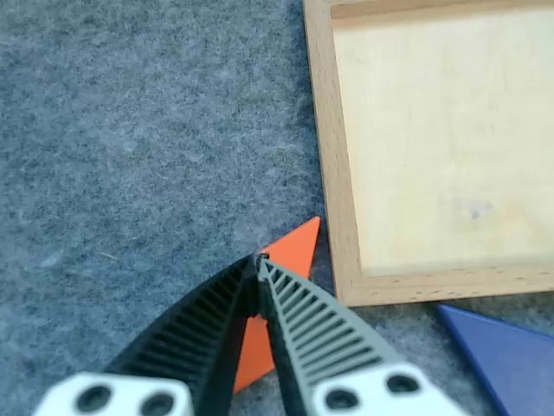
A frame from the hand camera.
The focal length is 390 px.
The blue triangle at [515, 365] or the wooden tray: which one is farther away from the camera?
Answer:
wooden tray
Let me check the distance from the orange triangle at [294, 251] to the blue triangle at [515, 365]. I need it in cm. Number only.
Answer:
7.9
